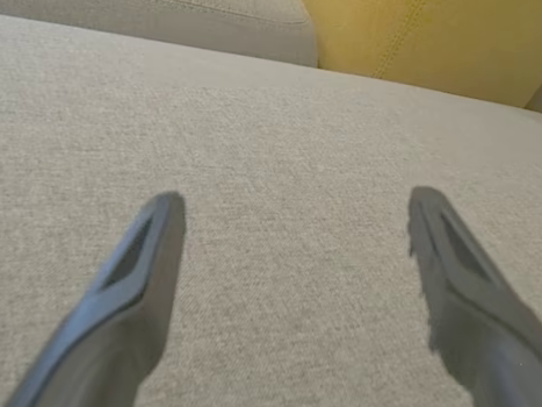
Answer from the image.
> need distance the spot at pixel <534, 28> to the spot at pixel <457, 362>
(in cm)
66.3 centimeters
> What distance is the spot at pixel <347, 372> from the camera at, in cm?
18.1 centimeters
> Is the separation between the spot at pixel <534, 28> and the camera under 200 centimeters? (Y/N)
Y
